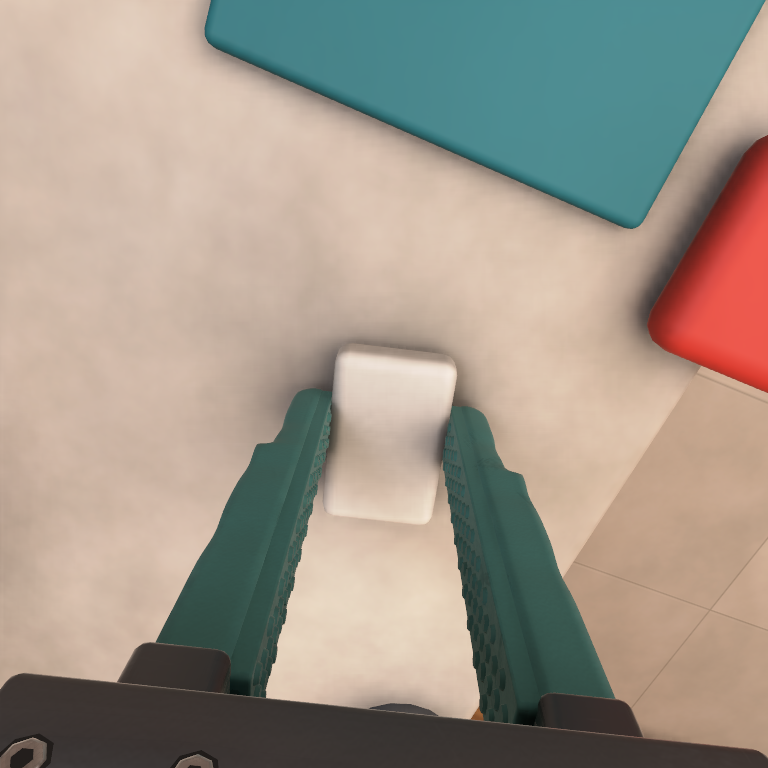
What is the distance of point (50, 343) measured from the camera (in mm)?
166

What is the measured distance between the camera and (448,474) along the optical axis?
0.497 ft

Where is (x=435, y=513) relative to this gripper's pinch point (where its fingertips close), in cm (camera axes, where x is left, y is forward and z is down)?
(-1.6, 1.7, 3.2)

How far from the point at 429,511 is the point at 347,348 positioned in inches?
2.25

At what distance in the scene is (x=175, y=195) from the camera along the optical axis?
150 millimetres

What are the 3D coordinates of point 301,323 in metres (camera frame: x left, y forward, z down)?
(0.025, 0.162, -0.018)

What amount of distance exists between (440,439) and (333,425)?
32mm

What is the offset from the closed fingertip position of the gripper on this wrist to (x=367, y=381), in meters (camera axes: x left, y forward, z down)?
(0.006, -0.015, -0.013)

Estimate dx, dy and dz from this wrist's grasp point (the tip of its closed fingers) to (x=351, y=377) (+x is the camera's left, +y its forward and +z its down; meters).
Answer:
(0.010, -0.015, -0.014)

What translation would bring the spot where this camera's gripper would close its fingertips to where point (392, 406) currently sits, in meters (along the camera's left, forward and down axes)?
(-0.001, -0.013, -0.005)

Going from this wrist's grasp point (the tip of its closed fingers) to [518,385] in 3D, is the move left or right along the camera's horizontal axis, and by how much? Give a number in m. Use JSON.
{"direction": "right", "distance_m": 0.040}

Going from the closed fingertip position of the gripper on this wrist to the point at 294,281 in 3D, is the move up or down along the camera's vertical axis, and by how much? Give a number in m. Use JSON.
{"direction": "up", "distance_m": 0.042}

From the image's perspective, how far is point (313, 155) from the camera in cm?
14.5

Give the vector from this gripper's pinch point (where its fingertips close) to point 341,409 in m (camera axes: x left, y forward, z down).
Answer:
(0.013, -0.012, -0.005)

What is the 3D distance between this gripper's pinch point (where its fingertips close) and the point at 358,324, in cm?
3.1

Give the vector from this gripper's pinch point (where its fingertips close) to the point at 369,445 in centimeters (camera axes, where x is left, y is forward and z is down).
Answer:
(0.6, -0.8, 0.6)

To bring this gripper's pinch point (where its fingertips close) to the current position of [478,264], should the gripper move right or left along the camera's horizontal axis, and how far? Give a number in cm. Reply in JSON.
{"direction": "right", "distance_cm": 2.5}

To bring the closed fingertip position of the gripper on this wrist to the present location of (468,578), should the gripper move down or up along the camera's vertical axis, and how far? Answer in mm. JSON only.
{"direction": "down", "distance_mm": 27}

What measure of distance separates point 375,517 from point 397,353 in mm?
53

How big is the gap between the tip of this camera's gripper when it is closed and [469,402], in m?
0.026
